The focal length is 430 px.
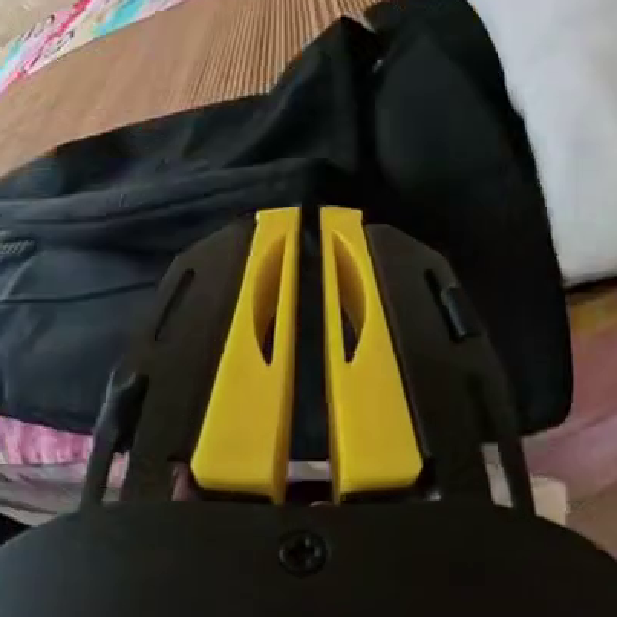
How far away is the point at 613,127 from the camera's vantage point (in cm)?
16.3

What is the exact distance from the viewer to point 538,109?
0.203 m

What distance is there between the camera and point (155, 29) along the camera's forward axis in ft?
2.518

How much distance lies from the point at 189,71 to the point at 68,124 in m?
0.265

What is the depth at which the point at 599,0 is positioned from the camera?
160 mm

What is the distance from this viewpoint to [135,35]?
795 millimetres

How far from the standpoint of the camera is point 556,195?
0.195 meters

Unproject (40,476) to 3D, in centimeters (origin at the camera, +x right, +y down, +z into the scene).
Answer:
(-23.8, 16.3, 33.8)

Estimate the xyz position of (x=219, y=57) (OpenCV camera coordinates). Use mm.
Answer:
(-137, -376, 567)

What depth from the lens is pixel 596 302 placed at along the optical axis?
217 mm

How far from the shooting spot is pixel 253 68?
508 mm

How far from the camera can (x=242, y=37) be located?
0.579 metres

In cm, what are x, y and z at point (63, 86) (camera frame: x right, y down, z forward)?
(-56.0, -47.5, 78.2)
